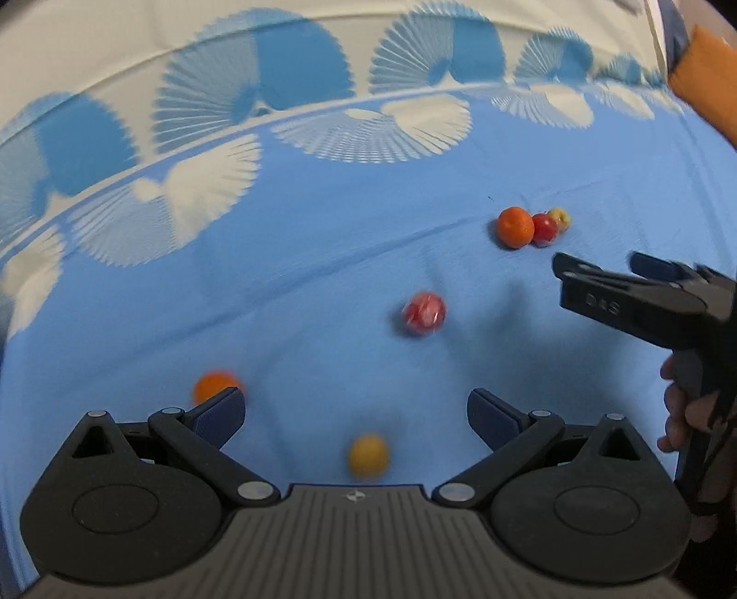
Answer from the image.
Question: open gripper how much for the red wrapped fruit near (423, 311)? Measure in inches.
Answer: 1.1 inches

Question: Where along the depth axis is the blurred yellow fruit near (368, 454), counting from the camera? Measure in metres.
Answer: 0.194 metres

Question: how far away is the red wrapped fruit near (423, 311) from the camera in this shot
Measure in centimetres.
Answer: 23.4 centimetres

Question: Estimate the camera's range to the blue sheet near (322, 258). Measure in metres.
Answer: 0.294 metres

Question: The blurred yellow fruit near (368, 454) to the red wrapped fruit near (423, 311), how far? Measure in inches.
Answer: 4.0 inches

